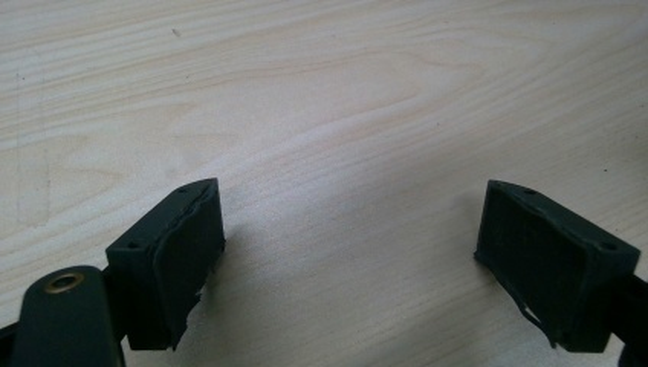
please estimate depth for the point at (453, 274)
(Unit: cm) about 9.8 centimeters
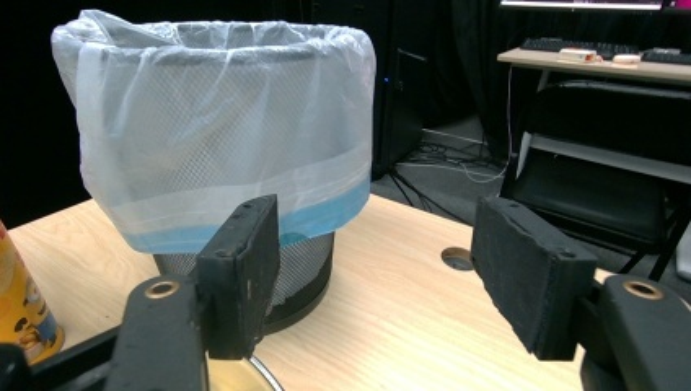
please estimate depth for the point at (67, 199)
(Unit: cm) about 104.1 centimeters
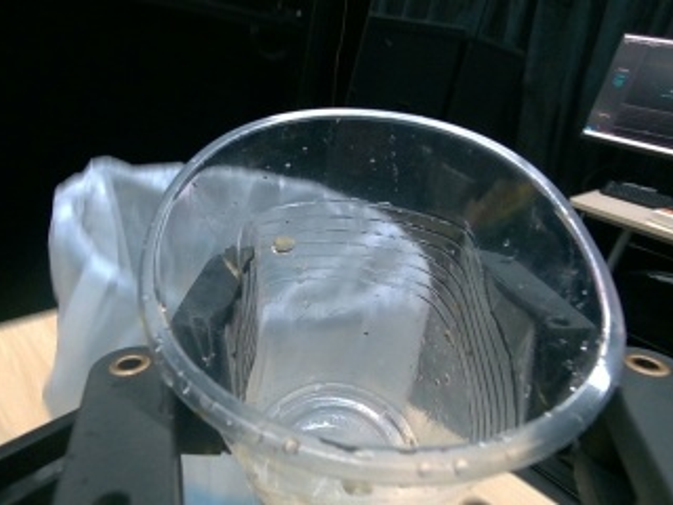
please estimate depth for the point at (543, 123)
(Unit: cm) about 229.1 centimeters
